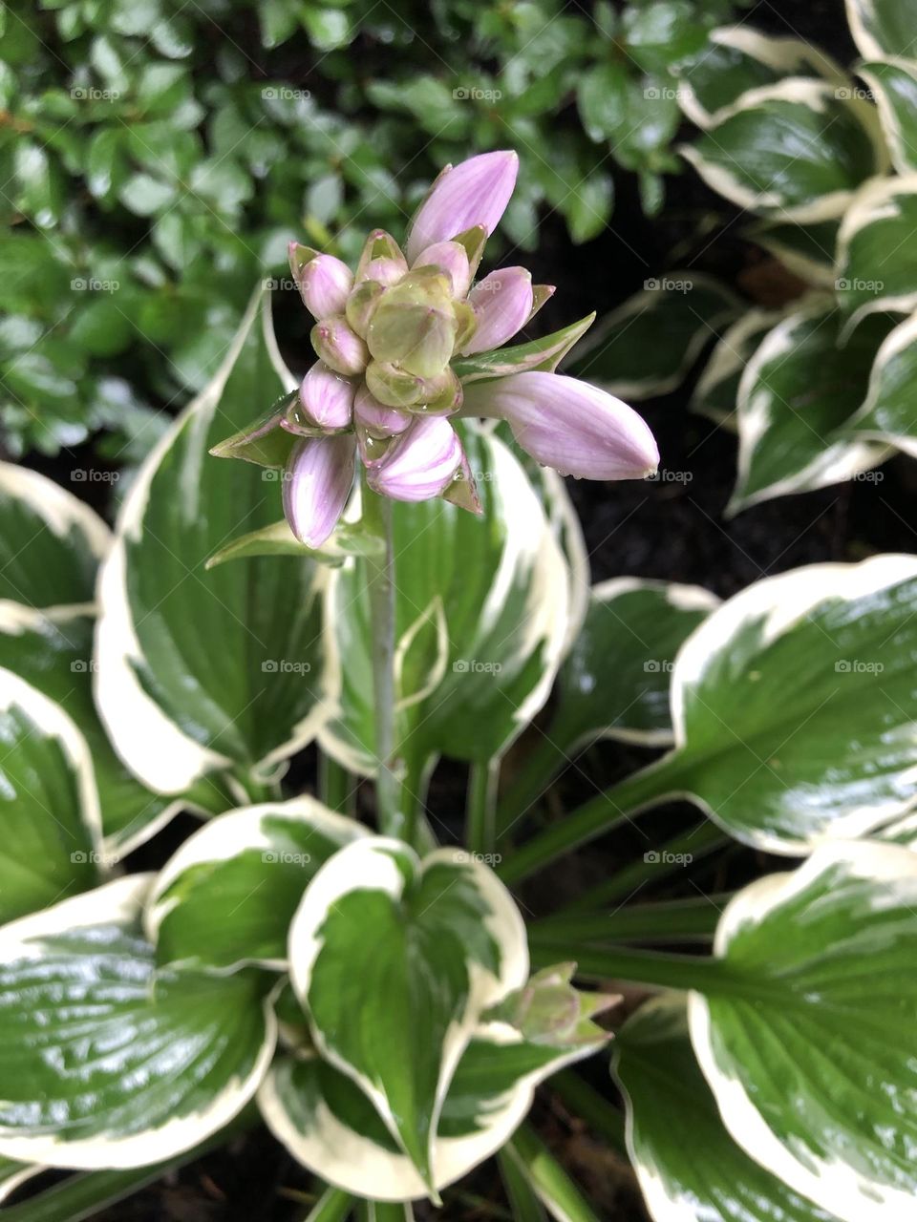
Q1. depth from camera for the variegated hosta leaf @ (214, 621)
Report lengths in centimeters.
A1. approx. 38.6 centimeters

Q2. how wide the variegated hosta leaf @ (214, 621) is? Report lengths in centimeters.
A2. approx. 6.5 centimeters

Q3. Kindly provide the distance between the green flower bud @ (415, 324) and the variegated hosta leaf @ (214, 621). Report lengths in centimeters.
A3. approx. 19.8 centimeters

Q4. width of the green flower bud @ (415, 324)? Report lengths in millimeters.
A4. approx. 17 millimeters

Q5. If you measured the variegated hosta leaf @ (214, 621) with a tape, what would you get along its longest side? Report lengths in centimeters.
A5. approx. 14.7 centimeters

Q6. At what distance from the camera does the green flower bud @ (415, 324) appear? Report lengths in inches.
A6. approx. 8.1 inches

